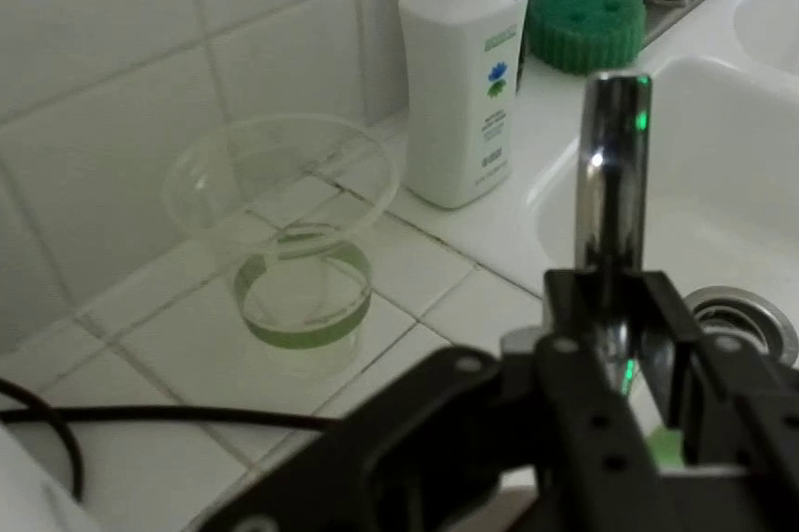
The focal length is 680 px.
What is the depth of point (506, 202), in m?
0.455
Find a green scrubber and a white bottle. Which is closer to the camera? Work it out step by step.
Green scrubber: at (583, 27), depth ≈ 56.5 cm
White bottle: at (464, 6), depth ≈ 35.8 cm
Compare the depths: 35.8 < 56.5
Closer: white bottle
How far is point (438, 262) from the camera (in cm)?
41.2
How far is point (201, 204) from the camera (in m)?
0.284
